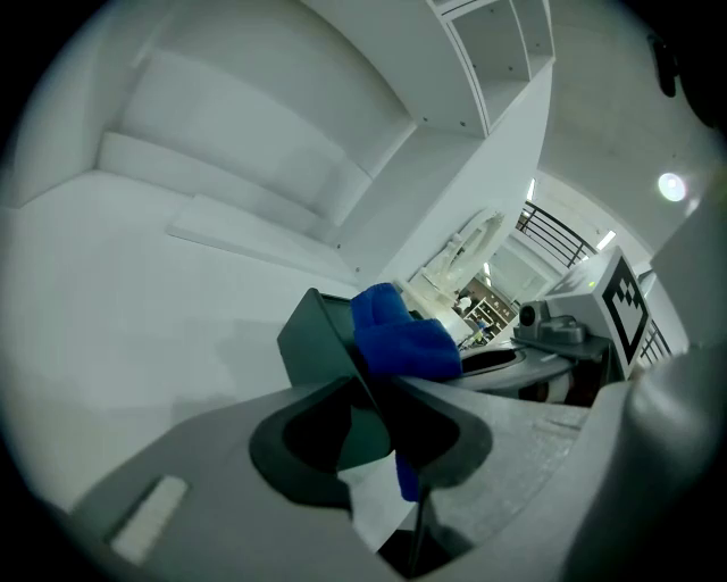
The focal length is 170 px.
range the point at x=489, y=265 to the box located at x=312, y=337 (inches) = 178.8
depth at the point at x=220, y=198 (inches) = 11.5
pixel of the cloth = x=404, y=337
